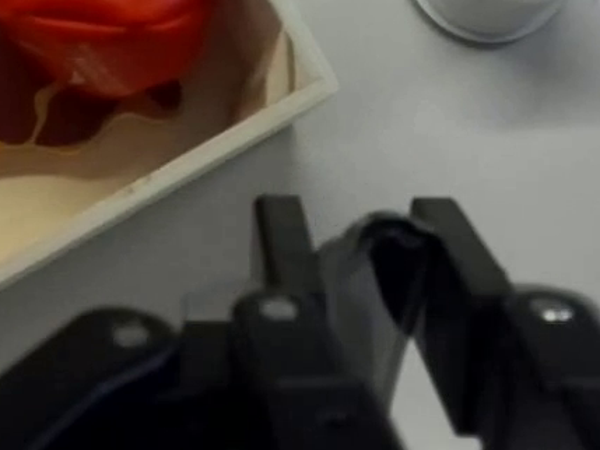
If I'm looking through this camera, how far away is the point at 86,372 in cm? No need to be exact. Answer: 11cm
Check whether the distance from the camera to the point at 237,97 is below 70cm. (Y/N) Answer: Y
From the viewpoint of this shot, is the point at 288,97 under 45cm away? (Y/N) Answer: Y
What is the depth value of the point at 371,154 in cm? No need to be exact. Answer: 30cm
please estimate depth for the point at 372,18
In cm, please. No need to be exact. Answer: 30cm
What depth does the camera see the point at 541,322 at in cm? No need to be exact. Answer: 13cm
